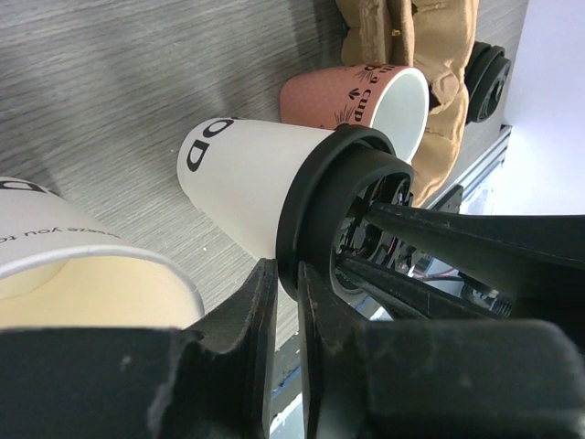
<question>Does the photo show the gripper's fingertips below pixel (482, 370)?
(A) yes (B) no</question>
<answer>(B) no</answer>
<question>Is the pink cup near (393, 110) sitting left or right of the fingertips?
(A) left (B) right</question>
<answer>(B) right</answer>
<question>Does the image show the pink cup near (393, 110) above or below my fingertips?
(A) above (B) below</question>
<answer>(A) above</answer>
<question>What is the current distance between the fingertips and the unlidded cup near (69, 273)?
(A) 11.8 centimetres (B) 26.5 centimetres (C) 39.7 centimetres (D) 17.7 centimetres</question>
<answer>(A) 11.8 centimetres</answer>
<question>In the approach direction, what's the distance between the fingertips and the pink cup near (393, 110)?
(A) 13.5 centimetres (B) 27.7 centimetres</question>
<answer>(A) 13.5 centimetres</answer>
